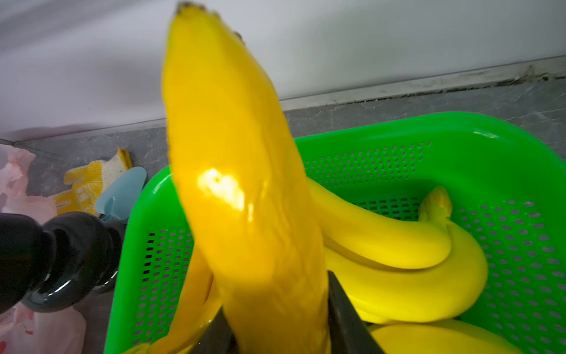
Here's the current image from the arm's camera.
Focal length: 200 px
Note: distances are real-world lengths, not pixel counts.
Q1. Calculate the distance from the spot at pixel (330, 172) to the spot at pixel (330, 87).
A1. Best guess: 160 millimetres.

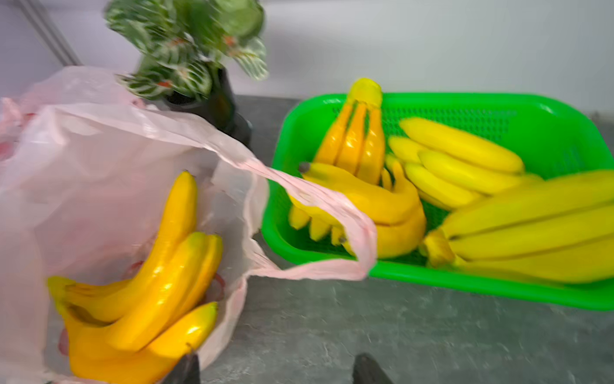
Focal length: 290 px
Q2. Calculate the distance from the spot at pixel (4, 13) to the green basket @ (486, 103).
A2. Best guess: 946 millimetres.

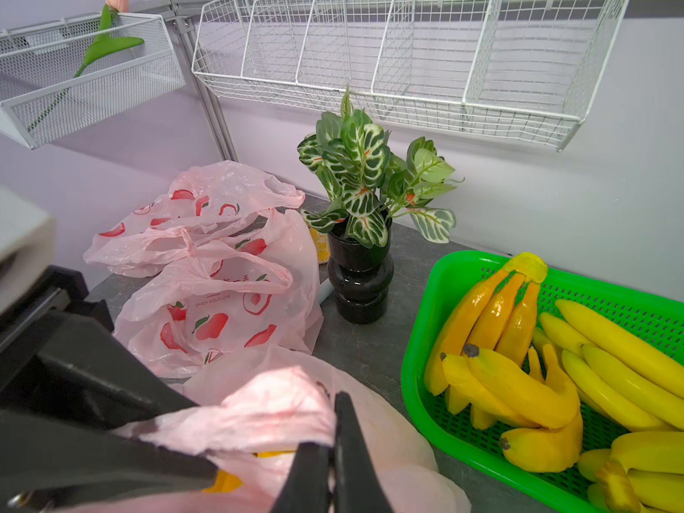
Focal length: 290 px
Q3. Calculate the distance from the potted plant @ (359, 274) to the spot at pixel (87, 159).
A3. Best guess: 589 millimetres.

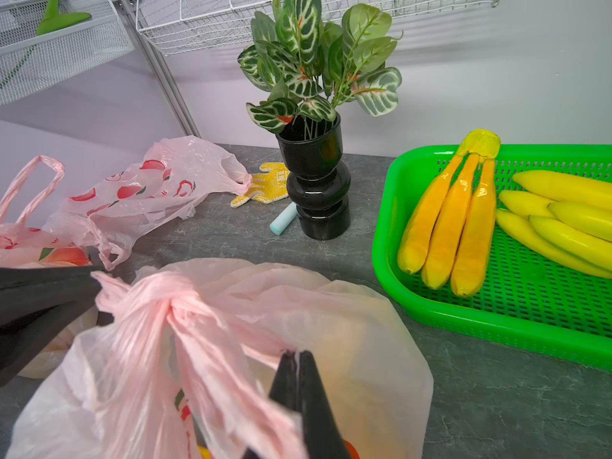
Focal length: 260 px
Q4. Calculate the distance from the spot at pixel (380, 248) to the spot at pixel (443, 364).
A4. Best guess: 141 millimetres.

